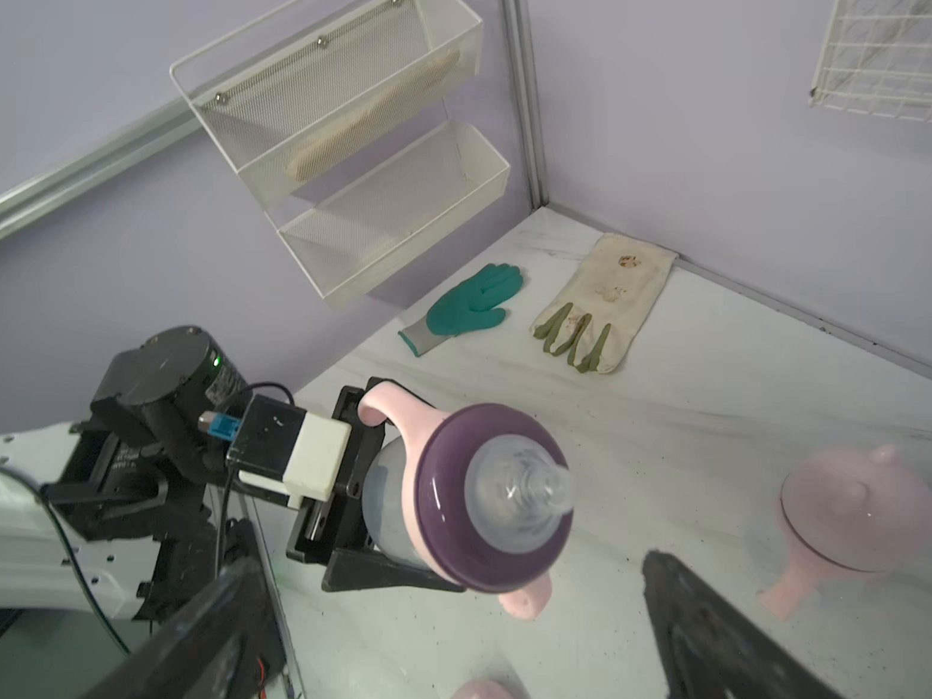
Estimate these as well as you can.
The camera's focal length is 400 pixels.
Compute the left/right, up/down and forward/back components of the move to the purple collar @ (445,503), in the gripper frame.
0.002 m left, 0.021 m down, 0.042 m forward
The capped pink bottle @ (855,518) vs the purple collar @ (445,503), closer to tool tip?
the purple collar
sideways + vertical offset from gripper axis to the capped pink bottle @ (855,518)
0.241 m right, 0.102 m down
